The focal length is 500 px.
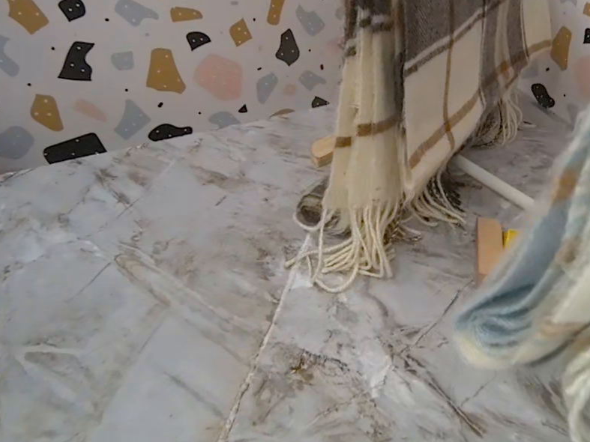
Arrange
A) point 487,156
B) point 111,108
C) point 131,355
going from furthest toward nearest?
point 111,108 > point 487,156 > point 131,355

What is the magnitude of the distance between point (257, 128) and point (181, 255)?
0.676 feet

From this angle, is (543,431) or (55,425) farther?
(55,425)

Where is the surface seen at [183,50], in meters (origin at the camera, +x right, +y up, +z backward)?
(-0.119, 0.185, -0.627)

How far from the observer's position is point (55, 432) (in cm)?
36.7

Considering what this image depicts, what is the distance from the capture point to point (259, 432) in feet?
1.149

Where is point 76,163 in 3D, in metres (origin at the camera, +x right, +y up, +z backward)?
(-0.211, 0.056, -0.585)

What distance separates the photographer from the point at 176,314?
0.431 metres

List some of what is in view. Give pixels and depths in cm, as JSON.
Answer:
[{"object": "brown plaid scarf", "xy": [447, 47], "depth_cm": 38.1}]

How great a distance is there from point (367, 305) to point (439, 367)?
0.259ft

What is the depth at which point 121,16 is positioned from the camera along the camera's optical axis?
586 mm

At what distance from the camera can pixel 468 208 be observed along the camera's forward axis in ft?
1.650

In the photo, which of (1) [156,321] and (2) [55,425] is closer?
(2) [55,425]

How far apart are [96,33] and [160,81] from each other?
0.251 feet

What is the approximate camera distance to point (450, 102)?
41.5 centimetres

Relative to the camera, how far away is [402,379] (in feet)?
1.202

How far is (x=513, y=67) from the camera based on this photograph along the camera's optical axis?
52.1 centimetres

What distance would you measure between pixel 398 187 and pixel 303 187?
165mm
